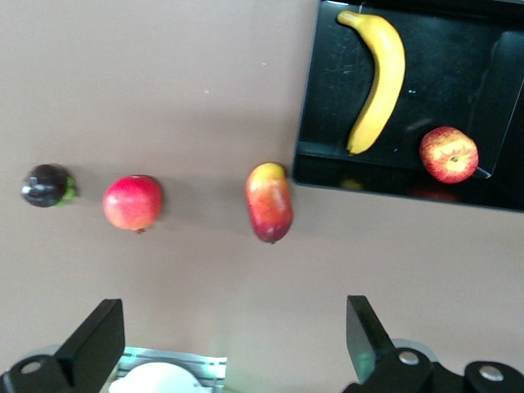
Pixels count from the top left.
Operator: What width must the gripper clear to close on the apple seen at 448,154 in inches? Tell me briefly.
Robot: Maybe 3.1 in.
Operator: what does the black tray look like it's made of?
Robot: Shiny black plastic, or maybe coated metal.
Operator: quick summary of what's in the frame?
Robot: Several fruits or fruit models on a pale surface, some of them in a black tray, with two dark gripper fingers at the bottom edge.
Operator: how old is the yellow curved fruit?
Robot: Can't tell from a photo.
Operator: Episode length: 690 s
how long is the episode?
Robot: The episode is 690 seconds long.
